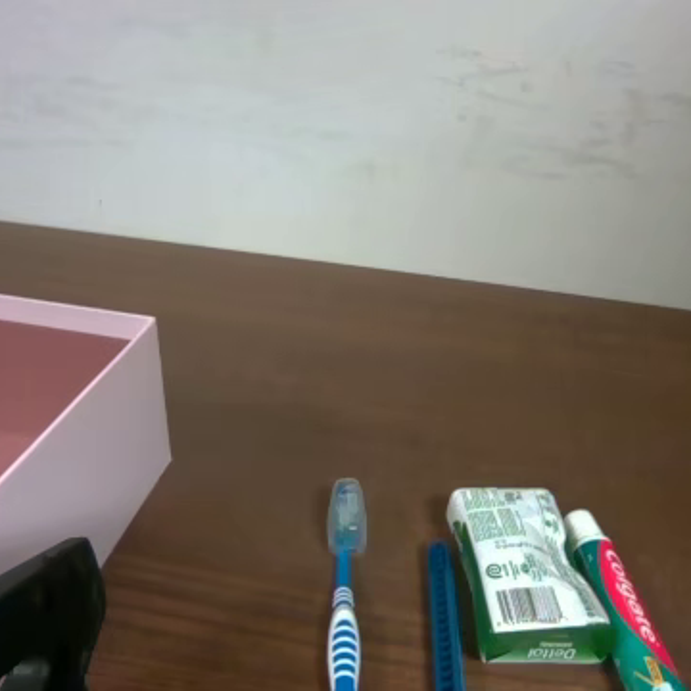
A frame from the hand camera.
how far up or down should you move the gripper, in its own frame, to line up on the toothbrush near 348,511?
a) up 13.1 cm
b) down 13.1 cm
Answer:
b
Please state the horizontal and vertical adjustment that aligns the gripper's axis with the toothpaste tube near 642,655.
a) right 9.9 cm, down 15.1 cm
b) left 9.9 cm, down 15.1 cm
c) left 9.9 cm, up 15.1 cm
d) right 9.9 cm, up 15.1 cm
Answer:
a
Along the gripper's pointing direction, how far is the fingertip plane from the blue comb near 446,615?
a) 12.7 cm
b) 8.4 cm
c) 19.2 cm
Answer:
a
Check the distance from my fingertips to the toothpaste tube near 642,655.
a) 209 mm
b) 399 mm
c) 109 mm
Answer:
a
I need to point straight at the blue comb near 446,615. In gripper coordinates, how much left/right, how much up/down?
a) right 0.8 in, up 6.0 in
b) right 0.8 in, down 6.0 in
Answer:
b
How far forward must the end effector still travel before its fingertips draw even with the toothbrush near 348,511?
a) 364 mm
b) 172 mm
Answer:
b
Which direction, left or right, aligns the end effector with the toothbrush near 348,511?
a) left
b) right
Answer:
a
